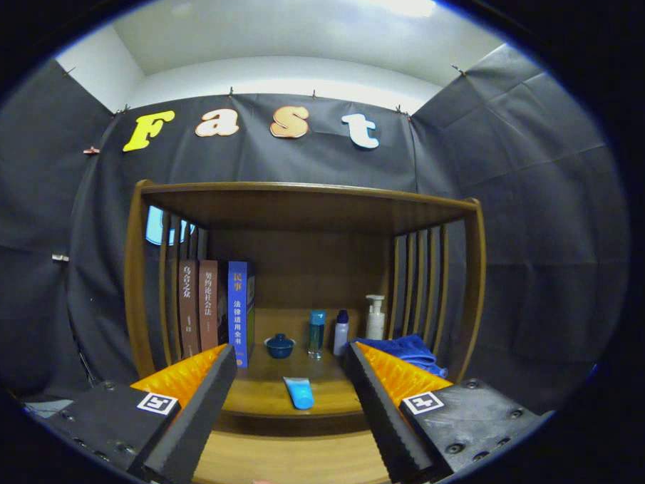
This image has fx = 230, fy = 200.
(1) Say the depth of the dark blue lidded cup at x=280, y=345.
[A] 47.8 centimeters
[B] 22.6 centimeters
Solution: A
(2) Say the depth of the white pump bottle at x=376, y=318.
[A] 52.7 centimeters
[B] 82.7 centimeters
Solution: A
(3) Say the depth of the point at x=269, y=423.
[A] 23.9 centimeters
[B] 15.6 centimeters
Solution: A
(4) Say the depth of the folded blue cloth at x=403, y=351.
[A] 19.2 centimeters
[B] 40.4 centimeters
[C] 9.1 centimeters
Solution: B
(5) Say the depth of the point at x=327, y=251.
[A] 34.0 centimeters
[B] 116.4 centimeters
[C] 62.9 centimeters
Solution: C
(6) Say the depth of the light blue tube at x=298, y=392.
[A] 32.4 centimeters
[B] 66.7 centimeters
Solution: A
